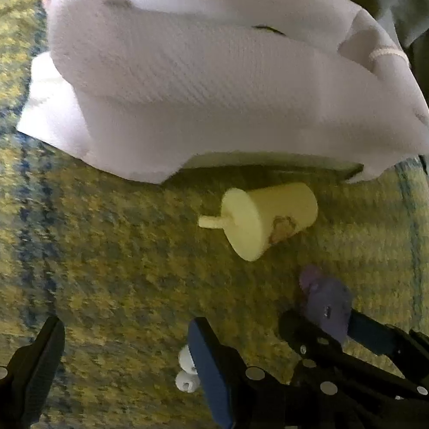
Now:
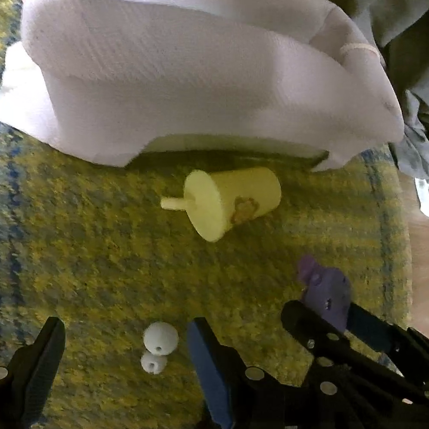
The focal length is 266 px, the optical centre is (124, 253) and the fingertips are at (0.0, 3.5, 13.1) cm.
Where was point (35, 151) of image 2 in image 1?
[67, 166]
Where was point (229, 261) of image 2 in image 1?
[266, 279]
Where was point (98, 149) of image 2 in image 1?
[133, 165]
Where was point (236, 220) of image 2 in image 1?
[274, 239]
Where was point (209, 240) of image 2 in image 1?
[247, 260]
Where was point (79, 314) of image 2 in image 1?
[115, 333]
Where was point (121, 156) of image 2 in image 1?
[157, 173]
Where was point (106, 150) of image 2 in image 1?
[141, 166]
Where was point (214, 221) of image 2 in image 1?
[251, 240]
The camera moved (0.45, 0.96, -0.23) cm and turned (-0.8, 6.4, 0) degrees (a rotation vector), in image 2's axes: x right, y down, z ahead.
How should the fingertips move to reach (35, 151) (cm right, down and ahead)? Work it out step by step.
Same point in image 1: (67, 166)
Lens distortion: too large to triangulate
Depth ≈ 16.2 cm
Right of the camera ≈ -6.0 cm
Down from the camera ≈ -6.8 cm
Offset = (right, down, depth) − fingertips = (-6.0, -6.8, 16.2) − (0.0, 3.5, 13.1) = (-6.0, -10.3, 3.1) cm
Would the fingertips close on that exact spot? no
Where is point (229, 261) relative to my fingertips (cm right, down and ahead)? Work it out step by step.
Same point in image 1: (266, 279)
Lens distortion: too large to triangulate
Depth ≈ 16.9 cm
Right of the camera ≈ 7.1 cm
Down from the camera ≈ 0.5 cm
Offset = (right, down, depth) − fingertips = (7.1, 0.5, 16.9) − (0.0, 3.5, 13.1) = (7.1, -3.0, 3.8) cm
Would the fingertips close on that exact spot? no
